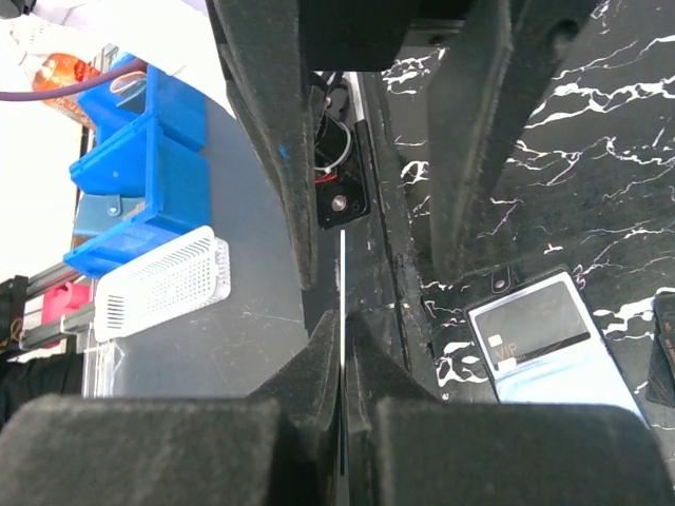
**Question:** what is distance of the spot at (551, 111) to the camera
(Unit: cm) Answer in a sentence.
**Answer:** The distance between the lens and the spot at (551, 111) is 44.2 cm.

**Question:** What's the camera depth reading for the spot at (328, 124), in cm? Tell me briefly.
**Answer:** The scene depth at the spot at (328, 124) is 52.9 cm.

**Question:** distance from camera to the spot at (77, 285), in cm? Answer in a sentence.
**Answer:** The spot at (77, 285) has a depth from the camera of 84.4 cm.

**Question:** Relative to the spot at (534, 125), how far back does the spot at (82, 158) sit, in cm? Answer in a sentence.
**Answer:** The offset in depth of the spot at (82, 158) relative to the spot at (534, 125) is 27.1 cm.

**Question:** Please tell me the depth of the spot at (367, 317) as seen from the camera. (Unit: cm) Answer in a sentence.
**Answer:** The spot at (367, 317) has a depth from the camera of 50.5 cm.

